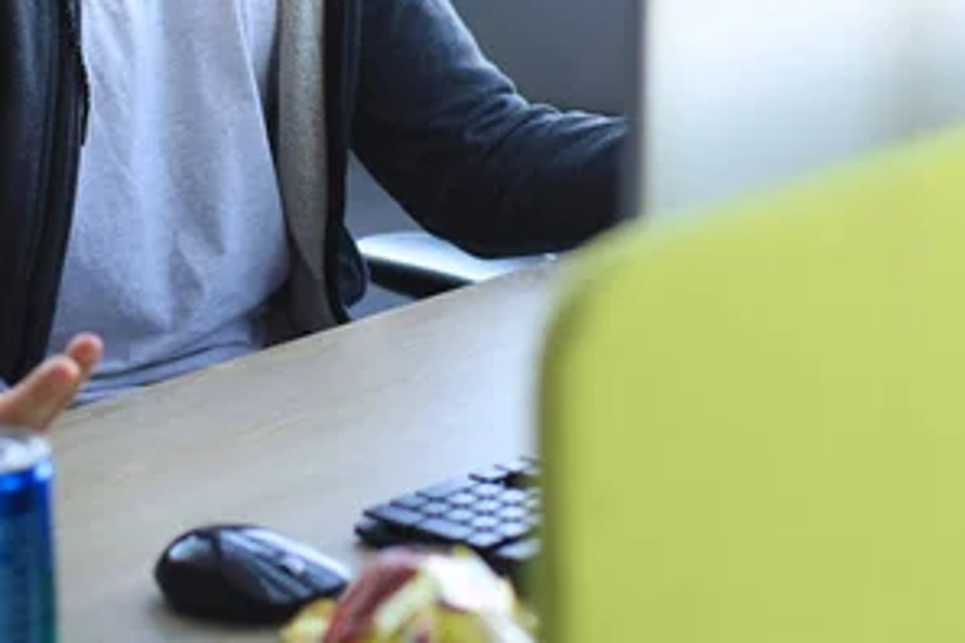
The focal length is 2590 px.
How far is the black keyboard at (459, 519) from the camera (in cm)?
122.3
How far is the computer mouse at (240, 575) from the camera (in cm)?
114.2
